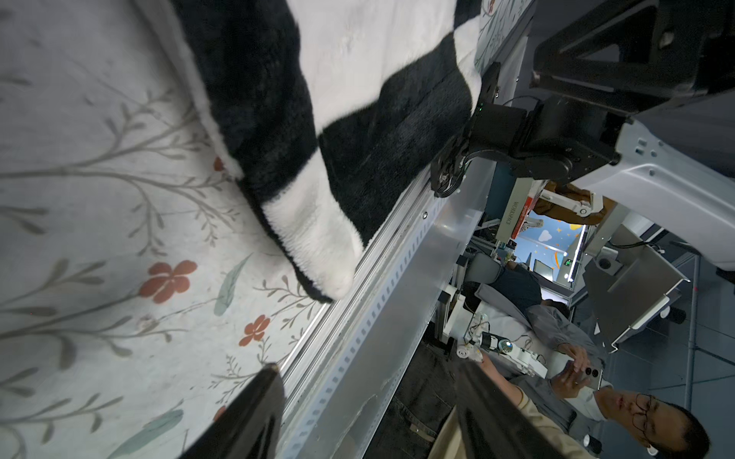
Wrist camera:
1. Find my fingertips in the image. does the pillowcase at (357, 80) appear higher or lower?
higher
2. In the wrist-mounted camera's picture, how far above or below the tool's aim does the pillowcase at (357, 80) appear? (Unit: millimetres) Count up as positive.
92
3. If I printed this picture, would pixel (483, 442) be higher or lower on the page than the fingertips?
lower
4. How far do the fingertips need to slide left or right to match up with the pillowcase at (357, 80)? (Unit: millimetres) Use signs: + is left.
4
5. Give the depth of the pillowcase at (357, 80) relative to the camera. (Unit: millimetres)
127
